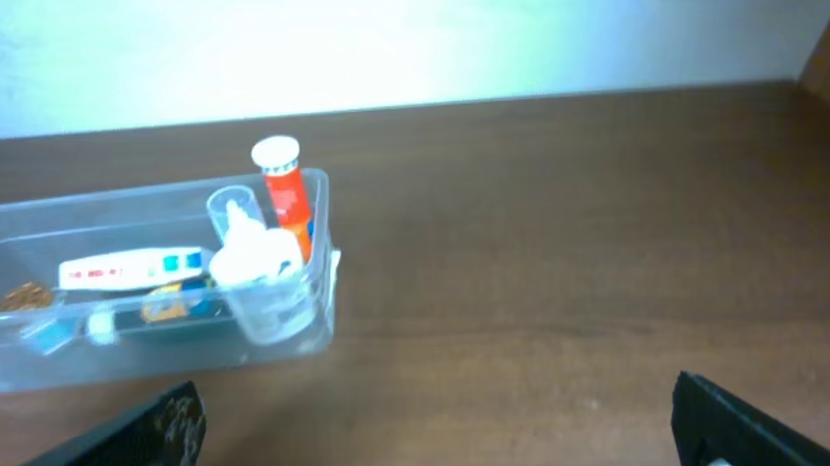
[request] If I wanted my jaws lined up with the container at (38, 353), how far would I slide sideways in cm? Format: JSON Count right as positive.
[reply] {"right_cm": -27.1}
[request] What's the forward offset of the container at (38, 353) from the fingertips along the tool axis in cm? Format: JSON
[reply] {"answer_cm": 18.3}
